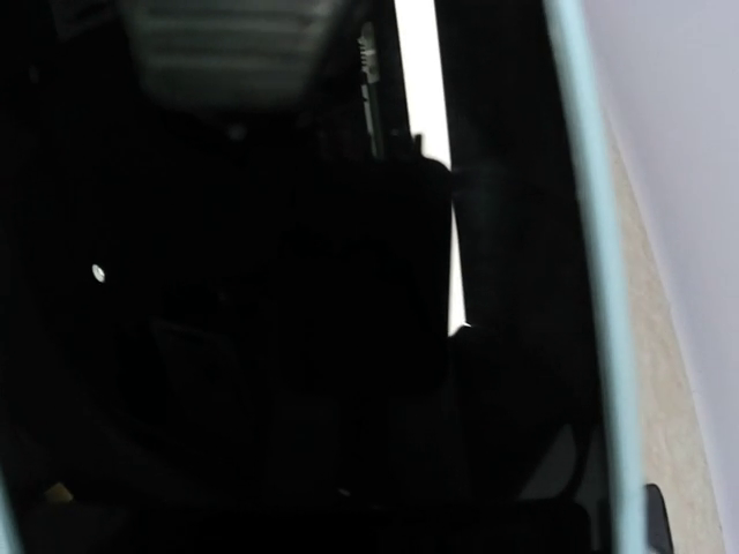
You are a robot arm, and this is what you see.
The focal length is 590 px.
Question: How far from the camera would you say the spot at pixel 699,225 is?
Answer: Around 22.7in.

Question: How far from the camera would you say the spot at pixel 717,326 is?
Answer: Around 21.9in.

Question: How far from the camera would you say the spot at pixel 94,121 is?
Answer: Around 2.1in.

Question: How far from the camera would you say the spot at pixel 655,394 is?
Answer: Around 19.6in.

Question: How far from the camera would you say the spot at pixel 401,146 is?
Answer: Around 2.1in.

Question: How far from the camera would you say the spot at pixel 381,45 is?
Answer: Around 2.1in.

